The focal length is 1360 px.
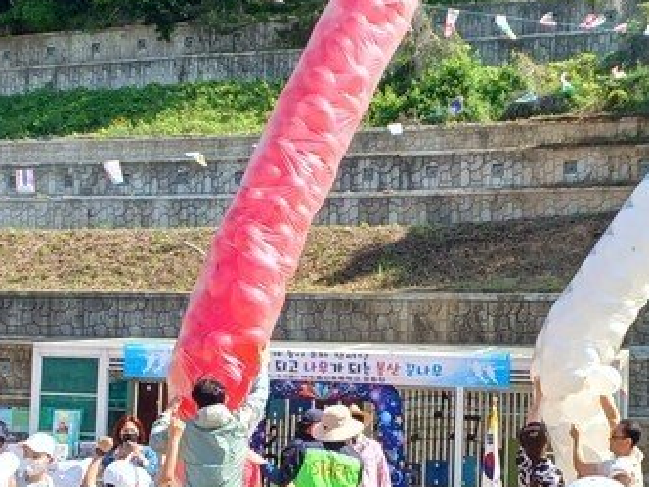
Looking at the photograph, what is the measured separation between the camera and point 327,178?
10.4 metres

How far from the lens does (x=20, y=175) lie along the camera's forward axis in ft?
102

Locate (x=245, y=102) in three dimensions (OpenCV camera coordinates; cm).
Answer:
(-207, -370, 3680)

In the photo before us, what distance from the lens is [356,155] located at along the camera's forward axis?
30.2 metres

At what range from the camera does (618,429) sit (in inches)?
337

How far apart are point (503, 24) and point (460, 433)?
824cm

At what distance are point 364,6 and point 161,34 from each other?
98.6 feet

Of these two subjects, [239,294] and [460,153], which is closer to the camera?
[239,294]

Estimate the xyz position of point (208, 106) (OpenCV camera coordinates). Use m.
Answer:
(-3.06, -3.62, 37.05)

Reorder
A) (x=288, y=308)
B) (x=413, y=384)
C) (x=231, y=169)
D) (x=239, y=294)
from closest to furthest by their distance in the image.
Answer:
(x=239, y=294) → (x=413, y=384) → (x=288, y=308) → (x=231, y=169)

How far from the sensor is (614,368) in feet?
33.4

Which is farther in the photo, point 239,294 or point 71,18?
point 71,18

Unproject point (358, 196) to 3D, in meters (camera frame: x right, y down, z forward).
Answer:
(0.75, -1.00, 29.56)

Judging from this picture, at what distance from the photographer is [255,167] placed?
404 inches

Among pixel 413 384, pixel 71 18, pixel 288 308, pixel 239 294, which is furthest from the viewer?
pixel 71 18

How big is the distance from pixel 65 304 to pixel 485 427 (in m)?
10.9

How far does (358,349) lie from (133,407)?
377 centimetres

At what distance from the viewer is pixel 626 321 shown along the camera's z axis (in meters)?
10.2

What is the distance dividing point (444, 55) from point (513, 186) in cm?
605

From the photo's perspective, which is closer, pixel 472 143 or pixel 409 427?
pixel 409 427

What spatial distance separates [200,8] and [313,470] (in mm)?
31643

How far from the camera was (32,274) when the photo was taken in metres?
30.4

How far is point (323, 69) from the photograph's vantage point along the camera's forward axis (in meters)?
10.3
